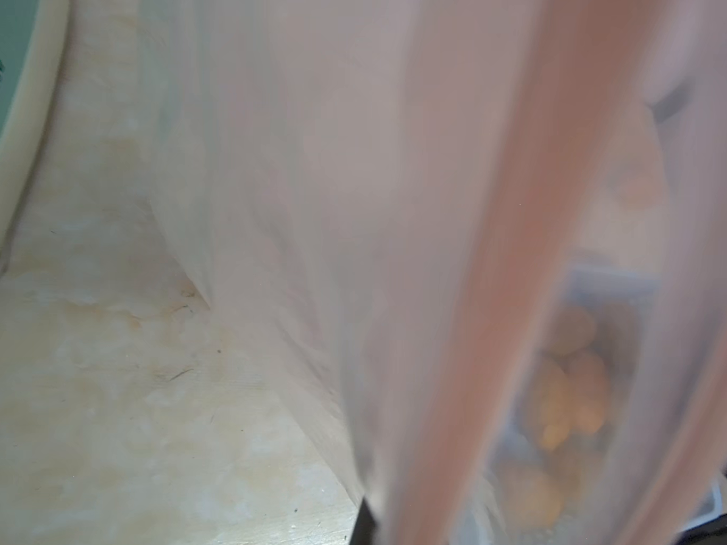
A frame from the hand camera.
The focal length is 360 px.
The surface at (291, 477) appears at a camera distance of 11.6 in.
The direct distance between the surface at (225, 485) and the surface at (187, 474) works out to 1.1 in.
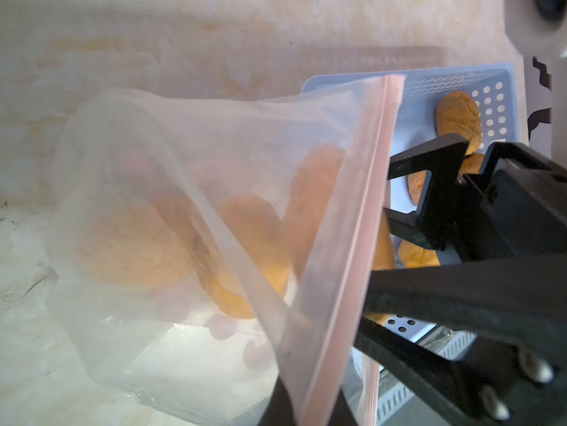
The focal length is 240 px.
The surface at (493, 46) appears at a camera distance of 16.2 in.
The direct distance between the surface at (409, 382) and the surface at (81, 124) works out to 10.2 in.
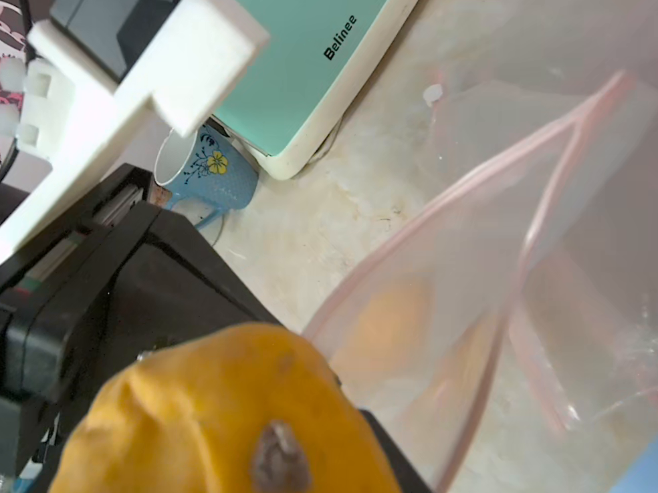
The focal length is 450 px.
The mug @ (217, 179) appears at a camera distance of 18.6 in.
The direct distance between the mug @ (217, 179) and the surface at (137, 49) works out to 15.3 in.
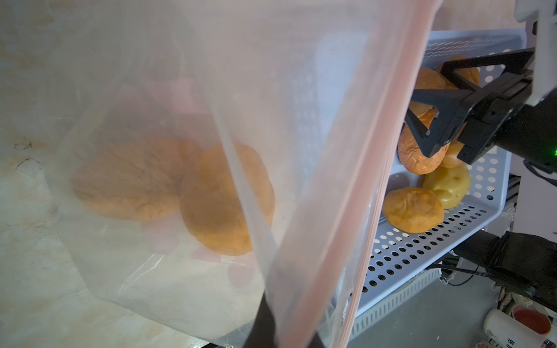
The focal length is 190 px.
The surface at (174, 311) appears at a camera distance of 8.1 in.
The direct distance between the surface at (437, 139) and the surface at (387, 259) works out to 6.6 in.
